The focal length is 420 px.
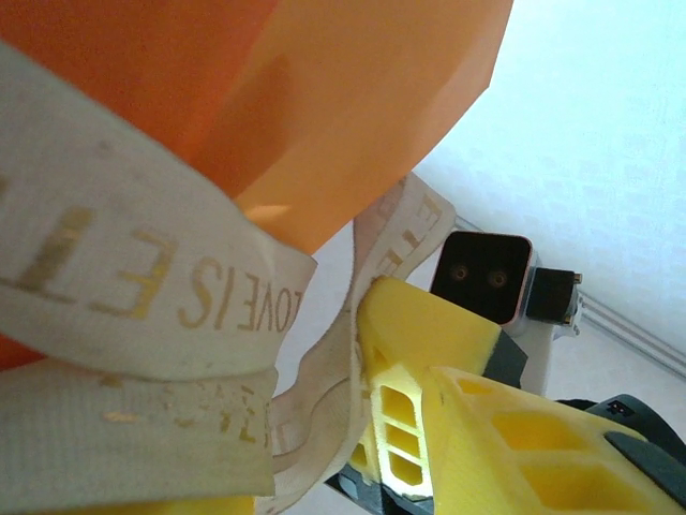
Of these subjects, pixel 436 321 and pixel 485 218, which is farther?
pixel 485 218

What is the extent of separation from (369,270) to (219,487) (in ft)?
0.200

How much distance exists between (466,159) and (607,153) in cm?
18.0

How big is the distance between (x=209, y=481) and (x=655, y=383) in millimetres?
903

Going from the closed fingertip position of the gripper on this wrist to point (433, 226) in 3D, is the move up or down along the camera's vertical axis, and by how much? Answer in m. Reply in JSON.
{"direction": "up", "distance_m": 0.038}

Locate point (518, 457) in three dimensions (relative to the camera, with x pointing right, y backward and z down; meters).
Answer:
(0.025, -0.058, 0.028)

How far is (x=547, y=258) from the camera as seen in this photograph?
711 millimetres

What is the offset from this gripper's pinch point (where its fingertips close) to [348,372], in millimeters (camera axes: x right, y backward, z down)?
(1, -16, 1)

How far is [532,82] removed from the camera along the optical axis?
1.421ft

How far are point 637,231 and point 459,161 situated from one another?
0.249m

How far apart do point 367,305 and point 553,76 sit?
0.417 m

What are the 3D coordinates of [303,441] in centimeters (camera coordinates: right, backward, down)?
(-1.0, -10.6, 4.7)

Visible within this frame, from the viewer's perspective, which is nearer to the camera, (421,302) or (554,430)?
(554,430)

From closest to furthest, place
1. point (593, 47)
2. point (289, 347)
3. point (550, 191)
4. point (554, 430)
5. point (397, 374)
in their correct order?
point (554, 430), point (397, 374), point (593, 47), point (550, 191), point (289, 347)

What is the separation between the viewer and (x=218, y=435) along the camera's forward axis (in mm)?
64

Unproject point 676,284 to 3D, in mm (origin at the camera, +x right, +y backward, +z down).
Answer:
(481, -596, 42)

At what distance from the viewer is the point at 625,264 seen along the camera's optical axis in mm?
617

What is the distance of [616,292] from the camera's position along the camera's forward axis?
694 millimetres

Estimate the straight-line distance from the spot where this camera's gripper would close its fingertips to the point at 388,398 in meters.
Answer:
0.020

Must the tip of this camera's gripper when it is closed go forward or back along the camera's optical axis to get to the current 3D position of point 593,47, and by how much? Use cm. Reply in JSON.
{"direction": "forward", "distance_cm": 27.5}

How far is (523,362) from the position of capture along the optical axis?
133 mm

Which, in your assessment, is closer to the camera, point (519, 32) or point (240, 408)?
point (240, 408)

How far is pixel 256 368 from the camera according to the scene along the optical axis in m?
0.078

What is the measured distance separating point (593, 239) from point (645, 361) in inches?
12.27

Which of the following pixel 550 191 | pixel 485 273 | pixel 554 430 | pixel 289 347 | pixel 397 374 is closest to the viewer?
pixel 554 430

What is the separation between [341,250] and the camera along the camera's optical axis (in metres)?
0.724

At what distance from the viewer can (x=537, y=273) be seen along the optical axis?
188 mm
